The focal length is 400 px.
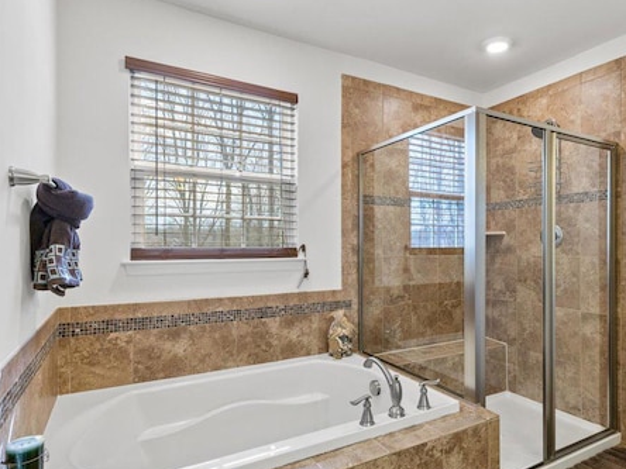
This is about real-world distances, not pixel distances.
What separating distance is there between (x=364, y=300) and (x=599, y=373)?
1.53m

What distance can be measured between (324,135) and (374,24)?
0.72m

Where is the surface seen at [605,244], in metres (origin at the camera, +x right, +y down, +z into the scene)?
(1.79, 0.06, 2.24)

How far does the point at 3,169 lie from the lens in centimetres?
126

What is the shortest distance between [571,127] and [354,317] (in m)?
1.96

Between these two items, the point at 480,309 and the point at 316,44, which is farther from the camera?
the point at 316,44

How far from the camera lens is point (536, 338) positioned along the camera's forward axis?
2170mm

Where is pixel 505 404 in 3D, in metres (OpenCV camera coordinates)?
(1.14, 1.01, 2.22)

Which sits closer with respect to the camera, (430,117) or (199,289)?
(199,289)

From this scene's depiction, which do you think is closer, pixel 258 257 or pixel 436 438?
pixel 436 438

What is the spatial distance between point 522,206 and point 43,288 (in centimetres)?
229

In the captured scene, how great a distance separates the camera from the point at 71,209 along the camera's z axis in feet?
5.11

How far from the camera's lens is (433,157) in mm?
2242

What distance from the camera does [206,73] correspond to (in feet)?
7.85

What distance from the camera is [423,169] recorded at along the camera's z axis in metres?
2.33

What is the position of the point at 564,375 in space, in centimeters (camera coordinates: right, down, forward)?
(148, 83, 216)

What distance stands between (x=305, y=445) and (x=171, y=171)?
1581 millimetres

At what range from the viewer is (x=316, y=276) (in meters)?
2.62

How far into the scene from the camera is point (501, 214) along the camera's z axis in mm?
2093

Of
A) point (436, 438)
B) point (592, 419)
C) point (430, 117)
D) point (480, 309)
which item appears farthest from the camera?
point (430, 117)

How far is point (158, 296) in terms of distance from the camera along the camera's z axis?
2276 mm

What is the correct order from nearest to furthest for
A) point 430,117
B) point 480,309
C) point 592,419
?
point 480,309, point 592,419, point 430,117

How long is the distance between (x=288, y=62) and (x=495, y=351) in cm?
212
